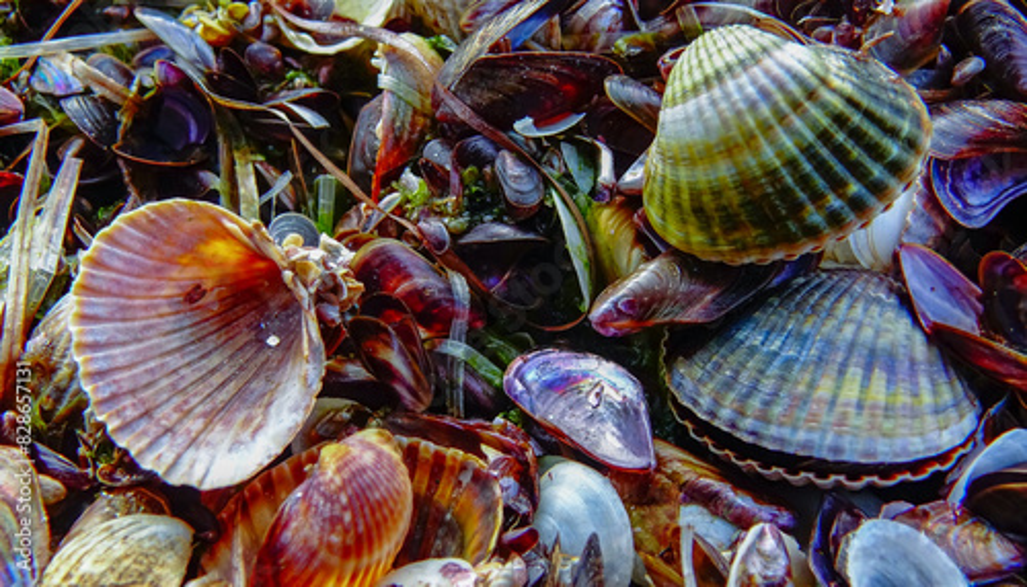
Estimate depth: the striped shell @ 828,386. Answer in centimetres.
About 8.0 centimetres

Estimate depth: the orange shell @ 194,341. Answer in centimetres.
About 8.4 centimetres

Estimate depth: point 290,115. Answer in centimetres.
About 10.2 centimetres

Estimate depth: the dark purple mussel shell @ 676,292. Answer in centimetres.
About 8.4 centimetres

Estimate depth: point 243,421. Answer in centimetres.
About 8.0 centimetres

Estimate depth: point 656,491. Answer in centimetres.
About 8.3 centimetres

